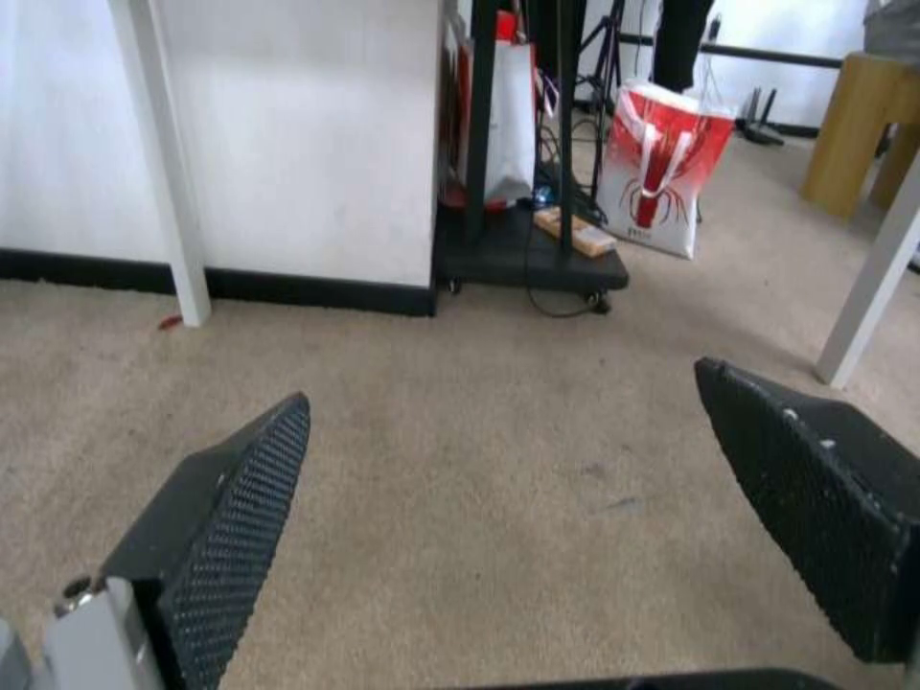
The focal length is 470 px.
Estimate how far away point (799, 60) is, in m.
2.457
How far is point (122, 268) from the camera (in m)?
0.863
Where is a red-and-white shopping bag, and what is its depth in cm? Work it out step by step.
Position in the image: (666, 145)
Edge pixels: (606, 151), (704, 182)
Apparent size = √((704 − 606)² + (182 − 151)²) = 103 px
Physical size ≈ 25.2 cm
Distance = focal length × physical size / apparent size = 470 × 25.2 / 103 = 115.0 cm
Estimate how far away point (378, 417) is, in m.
0.703
